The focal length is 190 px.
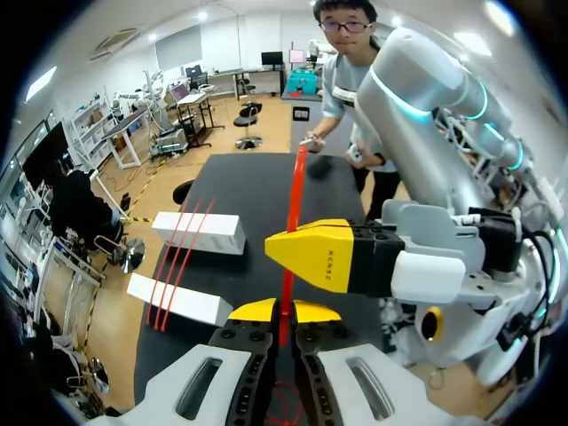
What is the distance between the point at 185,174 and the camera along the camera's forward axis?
79.94 inches

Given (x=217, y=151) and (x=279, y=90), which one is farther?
(x=279, y=90)

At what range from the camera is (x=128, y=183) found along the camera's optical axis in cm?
199.8

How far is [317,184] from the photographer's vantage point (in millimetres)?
723

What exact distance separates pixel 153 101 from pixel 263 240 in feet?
9.363

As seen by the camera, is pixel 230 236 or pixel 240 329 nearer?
pixel 240 329

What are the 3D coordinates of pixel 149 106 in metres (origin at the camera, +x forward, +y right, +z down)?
(1.762, -1.977, -1.610)

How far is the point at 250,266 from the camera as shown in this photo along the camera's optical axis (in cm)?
51.4

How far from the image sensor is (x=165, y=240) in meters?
0.513

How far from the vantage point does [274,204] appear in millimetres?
655

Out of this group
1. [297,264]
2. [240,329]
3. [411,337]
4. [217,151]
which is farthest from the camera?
[217,151]

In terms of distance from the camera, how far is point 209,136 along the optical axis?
2628mm

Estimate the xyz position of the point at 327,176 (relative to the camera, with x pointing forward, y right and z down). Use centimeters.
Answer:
(75.5, 16.5, -18.1)

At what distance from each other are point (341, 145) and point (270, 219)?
146.6cm

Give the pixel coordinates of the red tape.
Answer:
(295,190)

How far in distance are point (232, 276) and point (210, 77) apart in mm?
5061

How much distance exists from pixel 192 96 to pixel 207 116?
1361 millimetres

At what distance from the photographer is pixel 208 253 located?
1.751 feet
